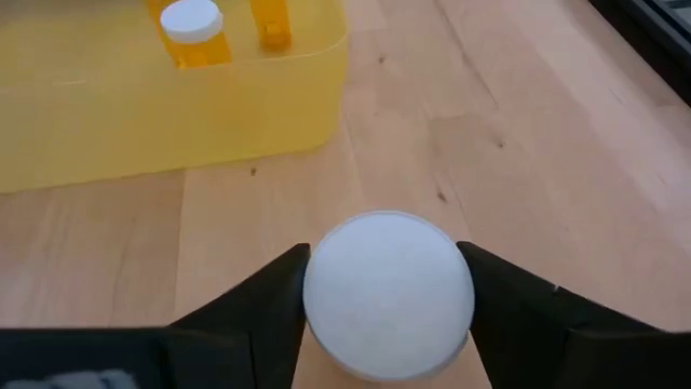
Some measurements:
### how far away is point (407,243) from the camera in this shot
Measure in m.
0.095 metres

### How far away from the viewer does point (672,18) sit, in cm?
22.7 centimetres

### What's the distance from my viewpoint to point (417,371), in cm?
8.0 centimetres

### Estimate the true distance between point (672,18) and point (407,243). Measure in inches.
10.6 inches

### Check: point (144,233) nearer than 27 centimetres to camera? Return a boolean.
true

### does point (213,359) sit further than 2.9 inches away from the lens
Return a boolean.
false

